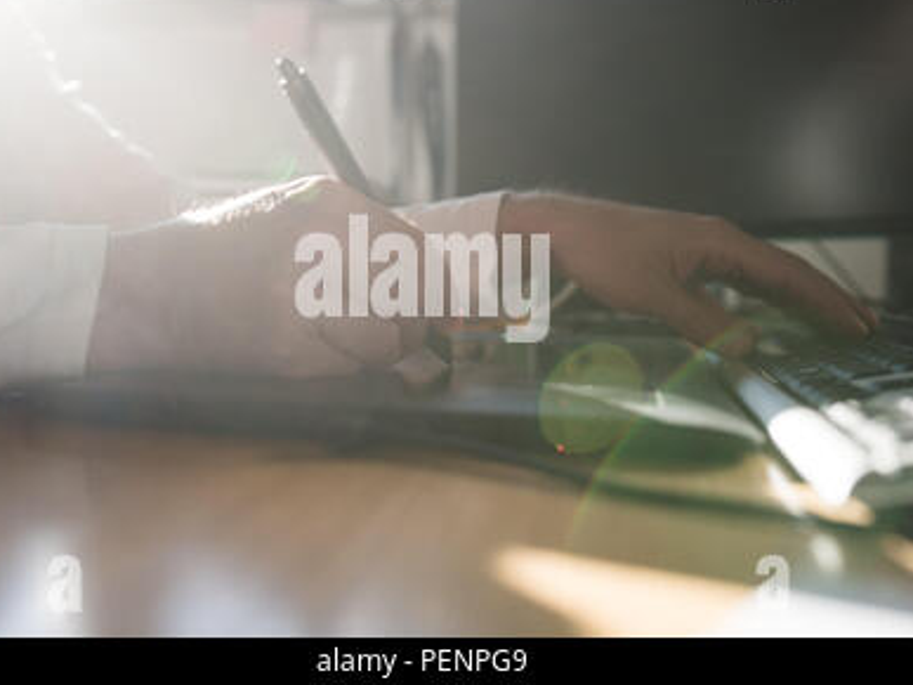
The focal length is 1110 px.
- true width of the stylus pen at x=322, y=126: 1.2 centimeters
- the stylus pen at x=322, y=126 camera range: 47.9 centimeters
